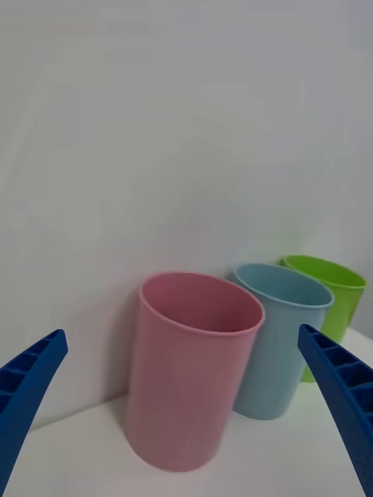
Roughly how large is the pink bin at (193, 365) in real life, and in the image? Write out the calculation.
Real span: about 26.8 cm
Edge pixels: (181, 471), (205, 274)
Apparent span = sqrt((205 - 181)^2 + (471 - 274)^2) = 198 px
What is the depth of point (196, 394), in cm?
36.0
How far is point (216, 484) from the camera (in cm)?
39.6
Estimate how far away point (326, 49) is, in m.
0.506
